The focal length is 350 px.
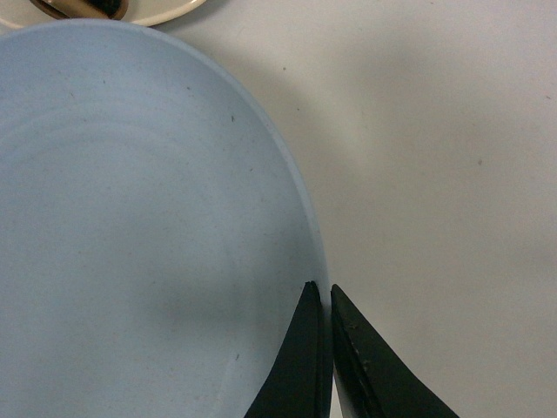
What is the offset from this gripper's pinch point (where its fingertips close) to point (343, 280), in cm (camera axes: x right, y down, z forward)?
(2.1, 0.8, 5.7)

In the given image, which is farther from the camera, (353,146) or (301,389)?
(353,146)

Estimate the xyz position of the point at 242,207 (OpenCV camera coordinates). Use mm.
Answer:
(-13, -2, 126)

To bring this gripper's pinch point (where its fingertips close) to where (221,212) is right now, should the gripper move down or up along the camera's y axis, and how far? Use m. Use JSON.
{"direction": "up", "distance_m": 0.023}

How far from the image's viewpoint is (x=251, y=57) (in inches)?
7.07

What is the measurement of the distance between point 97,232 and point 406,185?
0.14 meters

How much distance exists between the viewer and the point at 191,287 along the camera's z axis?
128 millimetres

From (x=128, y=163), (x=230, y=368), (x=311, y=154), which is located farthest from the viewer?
(x=311, y=154)

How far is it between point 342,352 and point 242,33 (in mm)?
168

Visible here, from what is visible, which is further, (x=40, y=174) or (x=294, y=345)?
(x=40, y=174)

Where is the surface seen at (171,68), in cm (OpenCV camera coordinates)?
(-4.0, -5.4, 12.8)

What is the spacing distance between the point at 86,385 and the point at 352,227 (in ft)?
0.41

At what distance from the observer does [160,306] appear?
0.423ft

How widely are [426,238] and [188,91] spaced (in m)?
0.12

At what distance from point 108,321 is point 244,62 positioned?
0.14 metres

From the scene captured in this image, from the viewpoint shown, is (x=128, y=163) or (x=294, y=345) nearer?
(x=294, y=345)

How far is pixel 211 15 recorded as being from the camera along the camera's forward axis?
0.18 m

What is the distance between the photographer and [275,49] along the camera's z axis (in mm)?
181

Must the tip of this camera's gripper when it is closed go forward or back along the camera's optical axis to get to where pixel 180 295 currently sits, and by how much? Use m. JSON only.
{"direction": "forward", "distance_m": 0.028}

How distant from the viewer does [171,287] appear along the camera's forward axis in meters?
0.13

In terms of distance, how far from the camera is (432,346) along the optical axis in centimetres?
15.3

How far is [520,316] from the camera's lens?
0.15 meters

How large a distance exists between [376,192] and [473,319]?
0.07m

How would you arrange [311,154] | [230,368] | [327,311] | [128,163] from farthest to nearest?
[311,154] → [128,163] → [230,368] → [327,311]

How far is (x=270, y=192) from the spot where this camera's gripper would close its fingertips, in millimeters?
37

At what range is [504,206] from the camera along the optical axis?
164 millimetres

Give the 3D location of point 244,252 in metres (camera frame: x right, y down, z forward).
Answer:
(-0.012, 0.014, 0.125)
